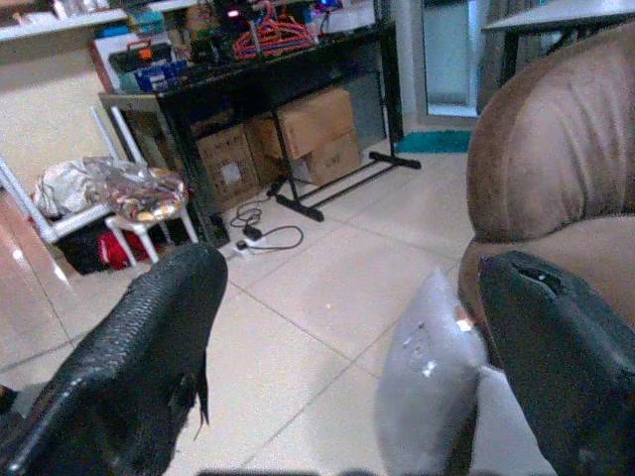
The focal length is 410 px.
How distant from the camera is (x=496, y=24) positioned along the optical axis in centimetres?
119.4

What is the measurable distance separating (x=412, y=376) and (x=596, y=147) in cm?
61.1

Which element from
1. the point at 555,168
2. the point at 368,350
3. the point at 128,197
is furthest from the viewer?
the point at 128,197

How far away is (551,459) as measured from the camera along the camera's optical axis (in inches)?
4.20

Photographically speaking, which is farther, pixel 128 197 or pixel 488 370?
pixel 128 197

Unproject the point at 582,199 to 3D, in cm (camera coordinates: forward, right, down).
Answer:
(88.0, 56.3, -8.5)

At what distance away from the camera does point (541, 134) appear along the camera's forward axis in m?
0.811

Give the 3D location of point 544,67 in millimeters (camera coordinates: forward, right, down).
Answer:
(869, 474, -369)

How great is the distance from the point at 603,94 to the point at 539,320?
97.8 cm

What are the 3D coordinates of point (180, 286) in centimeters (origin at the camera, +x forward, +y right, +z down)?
(7.5, -2.7, 0.9)

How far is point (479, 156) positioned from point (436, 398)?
1.576 ft

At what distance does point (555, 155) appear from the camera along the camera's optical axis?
0.825 meters

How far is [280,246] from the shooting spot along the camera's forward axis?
179.8 cm

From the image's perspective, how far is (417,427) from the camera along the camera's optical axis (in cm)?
77.5

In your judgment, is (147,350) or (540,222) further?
(540,222)

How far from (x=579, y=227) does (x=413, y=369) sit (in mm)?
479

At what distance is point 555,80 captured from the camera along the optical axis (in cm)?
83.6

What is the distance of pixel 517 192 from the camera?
32.11 inches

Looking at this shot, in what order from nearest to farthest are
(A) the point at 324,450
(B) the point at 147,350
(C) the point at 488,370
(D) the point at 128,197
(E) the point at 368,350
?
(B) the point at 147,350, (C) the point at 488,370, (A) the point at 324,450, (E) the point at 368,350, (D) the point at 128,197

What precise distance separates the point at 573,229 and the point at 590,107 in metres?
0.254

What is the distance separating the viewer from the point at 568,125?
2.713ft

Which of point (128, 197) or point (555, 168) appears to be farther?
point (128, 197)

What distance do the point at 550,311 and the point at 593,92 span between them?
3.184 ft
